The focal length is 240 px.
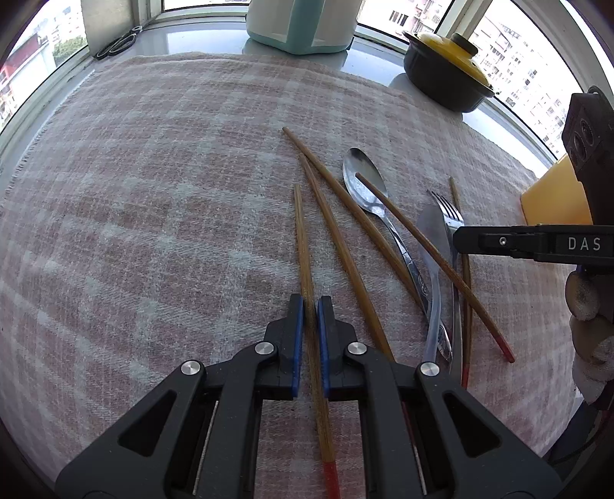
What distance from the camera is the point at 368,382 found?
62mm

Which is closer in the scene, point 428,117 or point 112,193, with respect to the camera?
point 112,193

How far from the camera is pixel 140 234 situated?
0.122 m

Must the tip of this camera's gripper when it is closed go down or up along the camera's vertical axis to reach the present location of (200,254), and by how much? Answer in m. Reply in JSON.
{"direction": "up", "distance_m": 0.028}

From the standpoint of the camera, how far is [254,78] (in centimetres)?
20.2

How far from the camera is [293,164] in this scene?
0.165 metres

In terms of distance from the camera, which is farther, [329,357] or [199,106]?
[199,106]

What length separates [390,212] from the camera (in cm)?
16.5

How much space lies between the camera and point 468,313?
0.146 meters

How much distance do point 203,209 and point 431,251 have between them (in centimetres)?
15.4

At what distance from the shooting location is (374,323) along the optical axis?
0.129 metres

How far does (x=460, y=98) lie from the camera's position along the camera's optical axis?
0.255m

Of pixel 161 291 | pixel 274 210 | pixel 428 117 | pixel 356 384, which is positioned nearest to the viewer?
pixel 356 384

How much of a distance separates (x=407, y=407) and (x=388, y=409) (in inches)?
0.87

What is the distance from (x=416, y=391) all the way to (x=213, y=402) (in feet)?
0.224

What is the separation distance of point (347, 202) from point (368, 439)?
0.454ft

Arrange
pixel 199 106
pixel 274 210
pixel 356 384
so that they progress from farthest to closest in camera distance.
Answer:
1. pixel 199 106
2. pixel 274 210
3. pixel 356 384

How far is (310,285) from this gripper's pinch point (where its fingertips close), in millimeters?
11

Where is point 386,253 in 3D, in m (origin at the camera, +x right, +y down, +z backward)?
(0.052, 0.008, -0.150)

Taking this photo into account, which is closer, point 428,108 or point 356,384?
point 356,384

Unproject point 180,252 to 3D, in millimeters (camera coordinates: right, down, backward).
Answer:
(-74, 6, -124)

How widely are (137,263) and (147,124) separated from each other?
13.0 cm

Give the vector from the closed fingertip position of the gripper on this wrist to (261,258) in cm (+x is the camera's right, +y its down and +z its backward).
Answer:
(-2.6, -2.6, -0.3)

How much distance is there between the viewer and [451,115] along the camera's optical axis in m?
0.277

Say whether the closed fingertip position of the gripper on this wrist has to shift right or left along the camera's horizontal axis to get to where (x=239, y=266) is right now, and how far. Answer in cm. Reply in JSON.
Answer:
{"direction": "left", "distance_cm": 3.8}

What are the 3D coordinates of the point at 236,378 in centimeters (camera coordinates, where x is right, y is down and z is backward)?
(-2.2, 4.2, -6.2)

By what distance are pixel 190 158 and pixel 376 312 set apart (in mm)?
165
